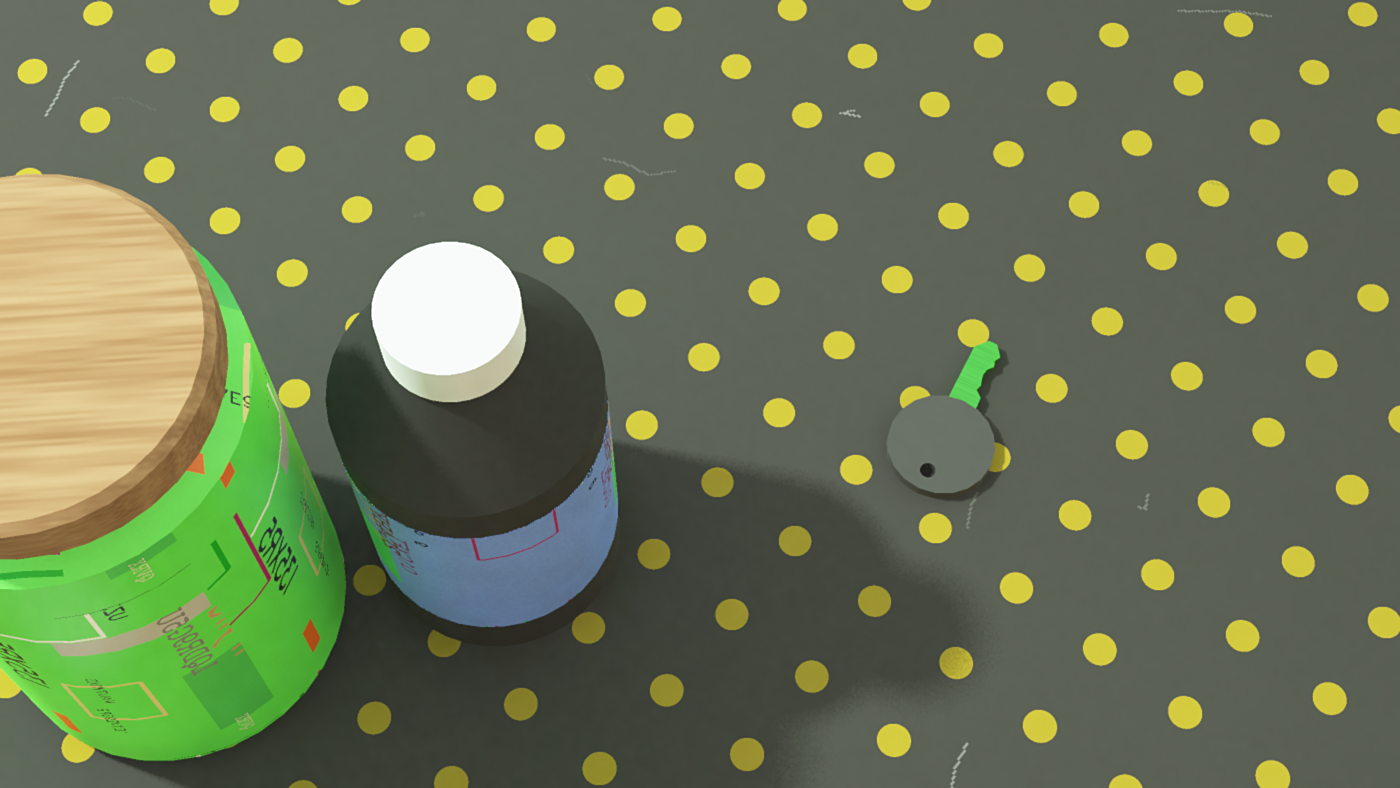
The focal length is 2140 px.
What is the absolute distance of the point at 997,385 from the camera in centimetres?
56.0

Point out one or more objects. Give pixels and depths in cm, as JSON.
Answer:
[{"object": "key", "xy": [946, 435], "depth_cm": 55.0}]

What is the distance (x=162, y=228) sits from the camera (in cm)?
41.3

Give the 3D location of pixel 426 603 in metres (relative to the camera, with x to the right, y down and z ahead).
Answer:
(-0.066, 0.050, 0.513)

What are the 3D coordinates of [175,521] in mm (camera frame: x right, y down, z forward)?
(-100, 24, 408)

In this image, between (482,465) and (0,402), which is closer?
(0,402)

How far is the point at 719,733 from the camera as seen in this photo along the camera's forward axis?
0.521m

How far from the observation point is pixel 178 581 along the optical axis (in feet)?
1.397

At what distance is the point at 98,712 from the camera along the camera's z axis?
477mm

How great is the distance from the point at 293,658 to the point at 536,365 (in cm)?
10.5

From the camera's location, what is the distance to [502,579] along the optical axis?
48.8 cm

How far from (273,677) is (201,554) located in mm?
80

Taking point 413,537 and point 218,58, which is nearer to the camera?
point 413,537

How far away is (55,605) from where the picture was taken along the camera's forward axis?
41.3 cm

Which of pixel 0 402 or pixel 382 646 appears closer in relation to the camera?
pixel 0 402

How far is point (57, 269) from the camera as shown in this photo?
40.9cm

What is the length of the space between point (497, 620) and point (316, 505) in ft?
0.172
